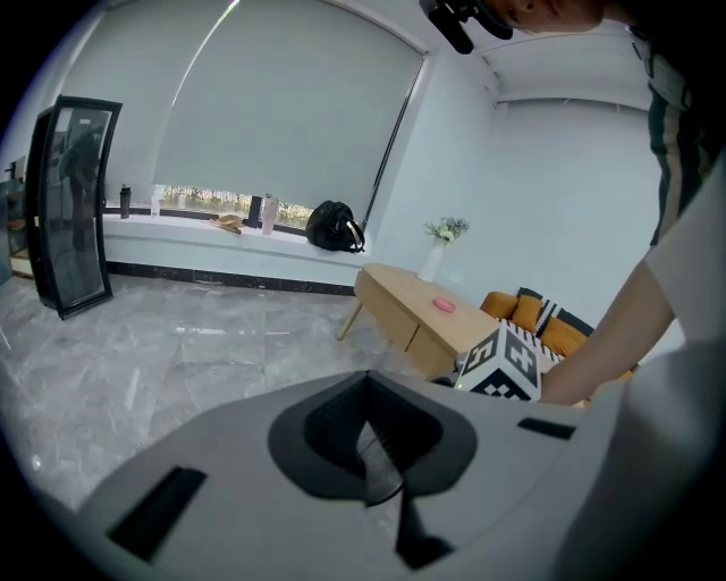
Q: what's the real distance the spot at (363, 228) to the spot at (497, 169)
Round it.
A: 156cm
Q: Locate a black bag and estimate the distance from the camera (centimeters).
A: (334, 227), 106cm
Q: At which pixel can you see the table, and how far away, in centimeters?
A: (414, 305), 50cm
